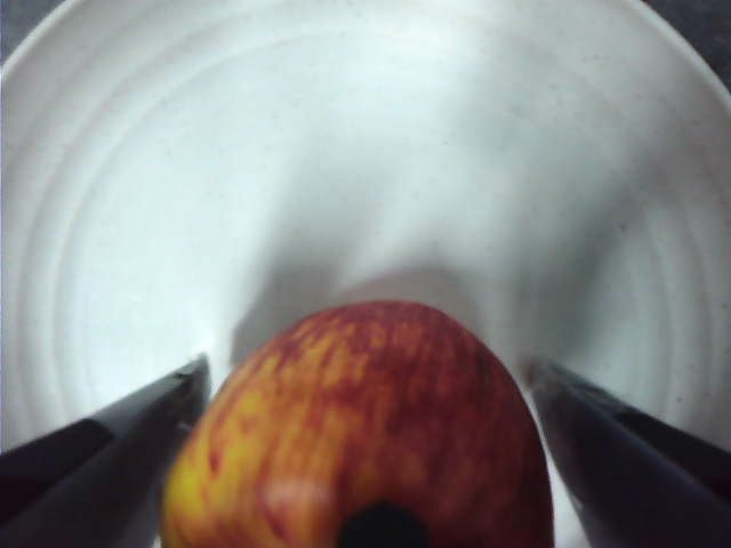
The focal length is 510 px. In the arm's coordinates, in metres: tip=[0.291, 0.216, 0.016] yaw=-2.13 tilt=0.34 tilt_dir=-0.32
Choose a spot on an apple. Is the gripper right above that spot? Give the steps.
Apple: at (366, 422)
Spot straight below the gripper: (374, 371)
Error right in the picture ≈ 0.003 m
Error up in the picture ≈ 0.005 m, ignoring height (the point only appears below the landing spot because of the viewpoint)
Picture right, in the arm's axes = (cos(yaw), sin(yaw)) = (cos(-2.13), sin(-2.13)) = (-0.531, -0.848)
Picture up, in the arm's axes = (-sin(yaw), cos(yaw)) = (0.848, -0.531)
Move = error right * picture right + error up * picture up = 0.003 * (-0.531, -0.848) + 0.005 * (0.848, -0.531) = (0.003, -0.005) m
New position = tip + move = (0.291, 0.216) + (0.003, -0.005) = (0.294, 0.211) m
Length of the move = sqrt(0.003^2 + (-0.005)^2) = 0.006 m
Lined up (within 0.02 m)? 0.006 < 0.02, so yes
